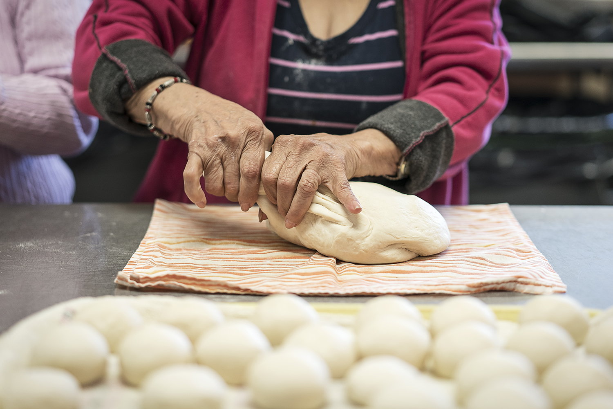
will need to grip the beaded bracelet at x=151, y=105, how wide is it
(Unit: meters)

Approximately 0.063 m

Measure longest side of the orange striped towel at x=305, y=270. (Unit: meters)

Approximately 0.419 m

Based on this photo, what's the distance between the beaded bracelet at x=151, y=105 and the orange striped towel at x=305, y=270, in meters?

Approximately 0.270 m

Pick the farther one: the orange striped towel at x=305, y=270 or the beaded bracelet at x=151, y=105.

The beaded bracelet

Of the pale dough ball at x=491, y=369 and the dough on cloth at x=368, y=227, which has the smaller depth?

The pale dough ball

